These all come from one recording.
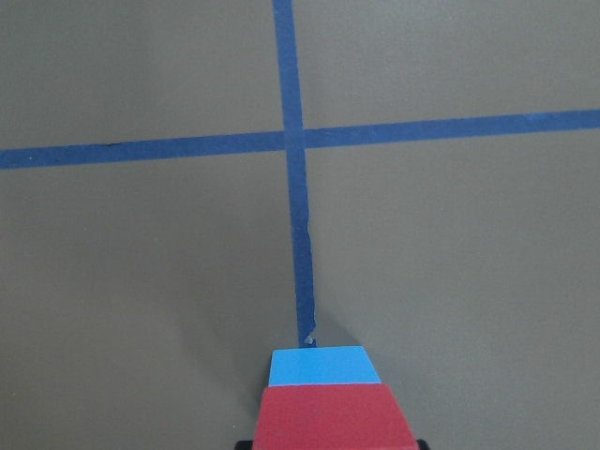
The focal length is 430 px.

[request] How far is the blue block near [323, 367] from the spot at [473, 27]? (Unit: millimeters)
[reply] The real-world distance between the blue block near [323, 367] and the spot at [473, 27] is approximately 187mm.
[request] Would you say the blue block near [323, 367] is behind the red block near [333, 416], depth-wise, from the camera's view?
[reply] yes
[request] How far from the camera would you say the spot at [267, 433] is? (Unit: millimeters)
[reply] From the viewpoint of this photo, the spot at [267, 433] is 140mm away.
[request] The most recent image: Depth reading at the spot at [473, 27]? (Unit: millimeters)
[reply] Seen from the camera, the spot at [473, 27] lies at a depth of 224mm.
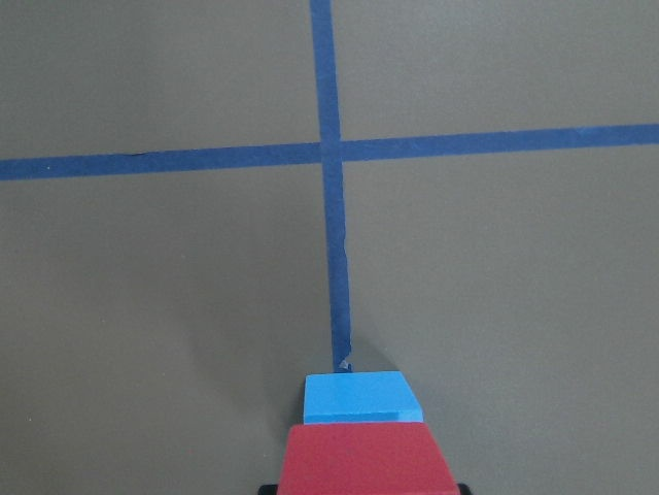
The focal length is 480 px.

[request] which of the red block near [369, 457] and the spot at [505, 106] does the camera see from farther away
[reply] Of the pair the red block near [369, 457] and the spot at [505, 106], the one farther out is the spot at [505, 106].
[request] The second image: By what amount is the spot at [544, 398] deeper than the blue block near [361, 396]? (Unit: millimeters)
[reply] The spot at [544, 398] is farther from the camera than the blue block near [361, 396] by 35mm.
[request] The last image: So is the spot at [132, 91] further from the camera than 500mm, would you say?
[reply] no
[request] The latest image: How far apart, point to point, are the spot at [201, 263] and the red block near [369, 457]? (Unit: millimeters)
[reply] The vector from the spot at [201, 263] to the red block near [369, 457] has a length of 131mm.
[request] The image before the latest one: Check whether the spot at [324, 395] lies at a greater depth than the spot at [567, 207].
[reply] no
